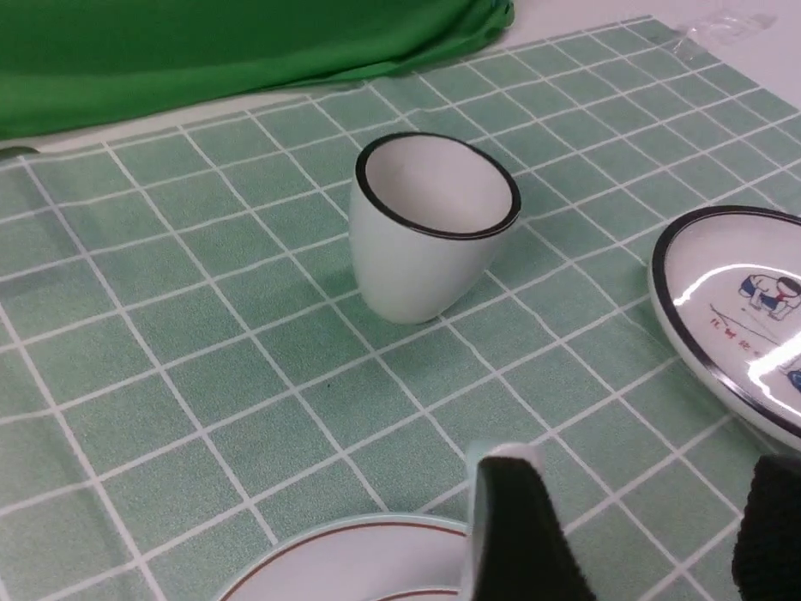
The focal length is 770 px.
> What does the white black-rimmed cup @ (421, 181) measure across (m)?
0.070 m.
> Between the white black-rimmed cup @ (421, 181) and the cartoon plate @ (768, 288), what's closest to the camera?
The white black-rimmed cup.
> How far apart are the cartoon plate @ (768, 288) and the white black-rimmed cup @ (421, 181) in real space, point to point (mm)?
234 mm.
